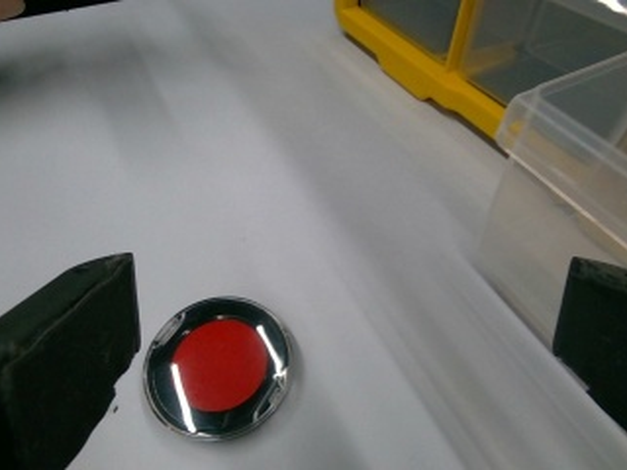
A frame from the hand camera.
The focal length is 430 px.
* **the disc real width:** 5.9 centimeters
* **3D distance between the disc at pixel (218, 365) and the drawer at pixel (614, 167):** 15.5 centimeters
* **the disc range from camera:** 17.9 centimeters
